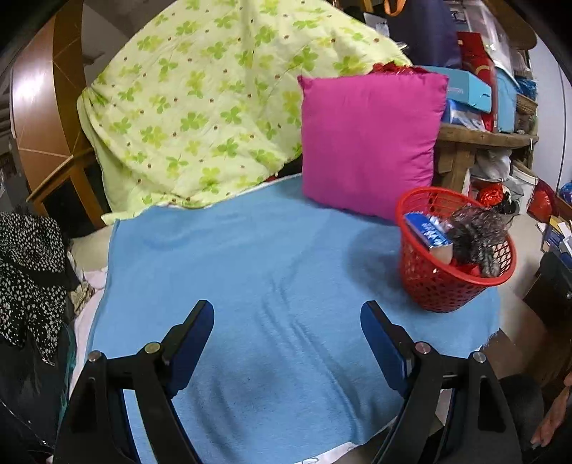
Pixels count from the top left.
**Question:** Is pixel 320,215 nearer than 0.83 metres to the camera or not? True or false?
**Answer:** True

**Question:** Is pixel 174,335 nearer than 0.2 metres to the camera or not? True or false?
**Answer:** True

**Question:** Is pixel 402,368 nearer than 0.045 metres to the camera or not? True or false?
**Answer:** False

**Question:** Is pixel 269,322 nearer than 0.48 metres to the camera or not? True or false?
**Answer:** True

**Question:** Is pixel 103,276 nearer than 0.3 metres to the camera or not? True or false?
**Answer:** False

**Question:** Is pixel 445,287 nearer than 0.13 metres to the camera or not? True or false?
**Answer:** False

